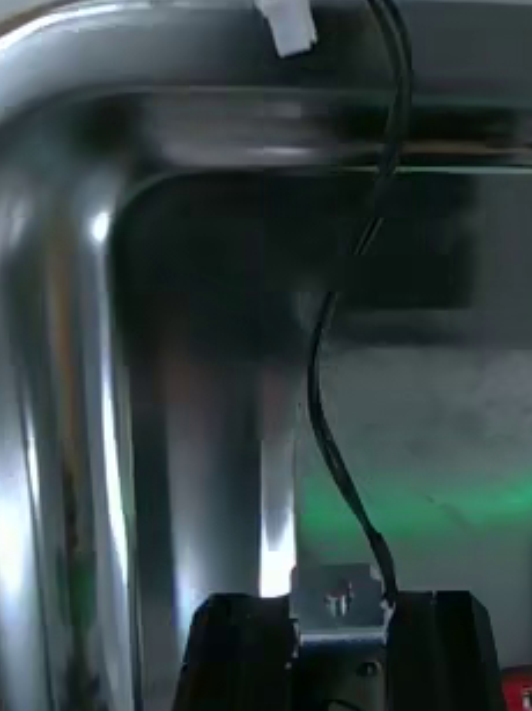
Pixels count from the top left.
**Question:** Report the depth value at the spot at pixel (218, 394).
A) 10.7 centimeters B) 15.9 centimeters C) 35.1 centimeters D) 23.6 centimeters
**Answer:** B)

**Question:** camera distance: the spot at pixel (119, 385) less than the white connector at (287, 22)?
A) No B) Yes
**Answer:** A)

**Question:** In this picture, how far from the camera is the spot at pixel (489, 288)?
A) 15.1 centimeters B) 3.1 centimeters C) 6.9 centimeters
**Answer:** A)

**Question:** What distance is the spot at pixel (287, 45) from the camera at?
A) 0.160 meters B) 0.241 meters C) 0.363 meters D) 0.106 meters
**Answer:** D)

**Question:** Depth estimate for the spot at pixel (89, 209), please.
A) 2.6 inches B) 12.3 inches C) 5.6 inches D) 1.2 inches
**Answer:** C)

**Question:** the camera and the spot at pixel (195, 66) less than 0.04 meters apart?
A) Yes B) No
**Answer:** B)

